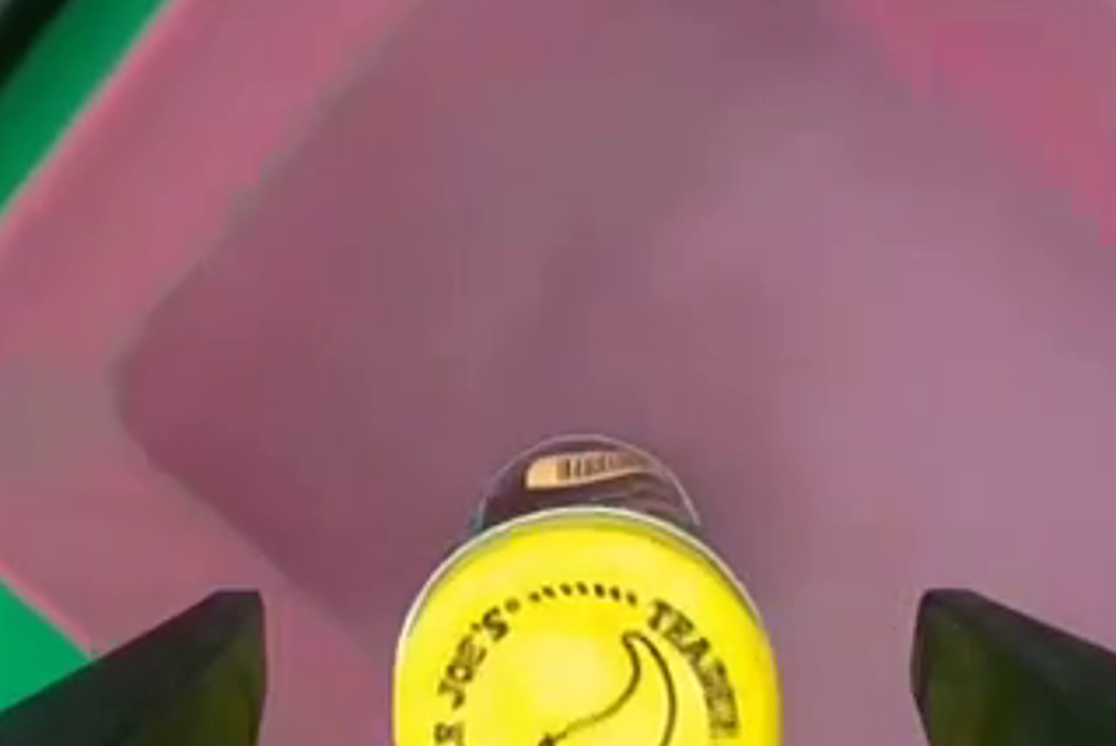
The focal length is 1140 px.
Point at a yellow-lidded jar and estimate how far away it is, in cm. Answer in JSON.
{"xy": [585, 712], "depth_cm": 14.0}
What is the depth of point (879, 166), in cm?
23.6
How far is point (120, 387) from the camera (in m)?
0.253
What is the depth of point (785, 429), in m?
0.244
